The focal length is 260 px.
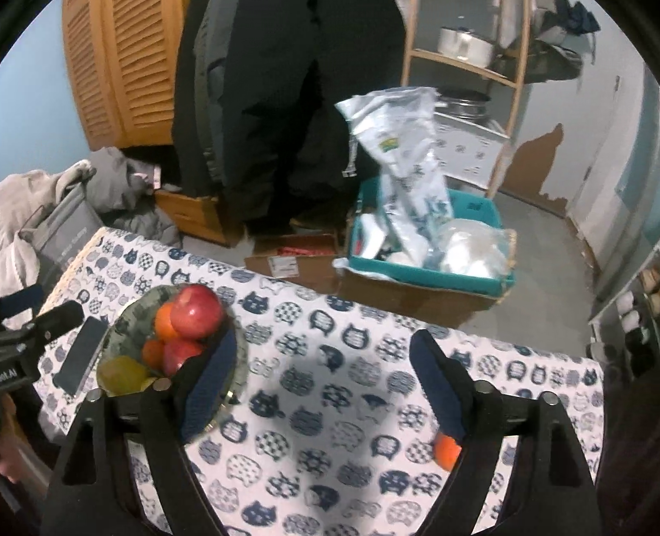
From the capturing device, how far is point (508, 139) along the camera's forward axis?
1.561 ft

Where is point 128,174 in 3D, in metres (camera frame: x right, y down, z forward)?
(-0.676, -0.314, 0.644)

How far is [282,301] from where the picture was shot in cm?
37.2

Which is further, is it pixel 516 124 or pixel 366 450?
pixel 516 124

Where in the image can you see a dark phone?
(82, 355)

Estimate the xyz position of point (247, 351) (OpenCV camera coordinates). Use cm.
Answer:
(-11.0, 11.2, 32.7)

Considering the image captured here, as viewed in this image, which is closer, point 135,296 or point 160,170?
point 135,296

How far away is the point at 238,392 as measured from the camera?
0.289 m

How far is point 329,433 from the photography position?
26.7 cm

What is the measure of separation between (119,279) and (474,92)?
1.042 metres

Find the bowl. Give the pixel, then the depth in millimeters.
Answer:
(121, 329), 338 millimeters

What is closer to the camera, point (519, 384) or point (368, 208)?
point (519, 384)

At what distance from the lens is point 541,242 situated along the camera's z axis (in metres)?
1.071

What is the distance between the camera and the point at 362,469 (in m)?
0.243

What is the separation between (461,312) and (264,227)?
64.8 centimetres

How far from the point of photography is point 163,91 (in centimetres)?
48.8

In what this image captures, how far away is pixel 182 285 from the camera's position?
1.286ft

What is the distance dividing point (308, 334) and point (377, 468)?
198 millimetres

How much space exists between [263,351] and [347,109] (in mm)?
393
